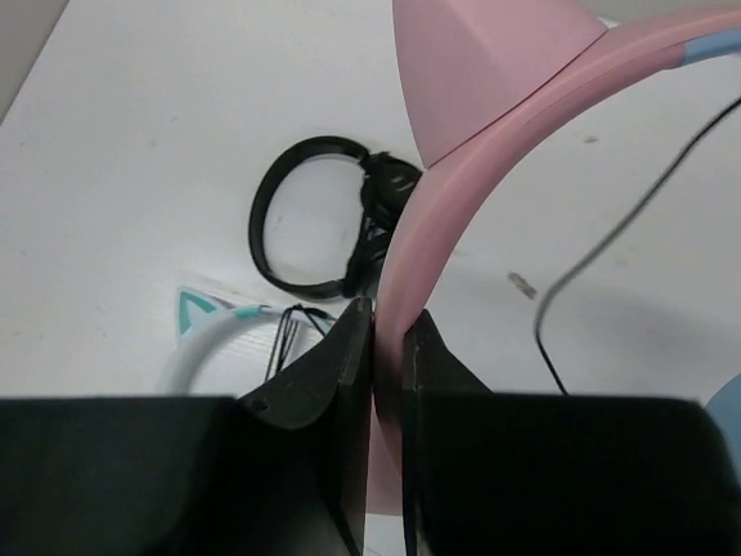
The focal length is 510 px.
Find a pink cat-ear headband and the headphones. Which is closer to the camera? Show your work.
Pink cat-ear headband: pixel (504, 59), depth ≈ 9.9 cm
Headphones: pixel (390, 179), depth ≈ 44.5 cm
Depths: 9.9 < 44.5
Answer: pink cat-ear headband
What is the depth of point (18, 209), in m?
0.48
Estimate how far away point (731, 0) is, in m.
0.48
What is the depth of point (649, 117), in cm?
51.5
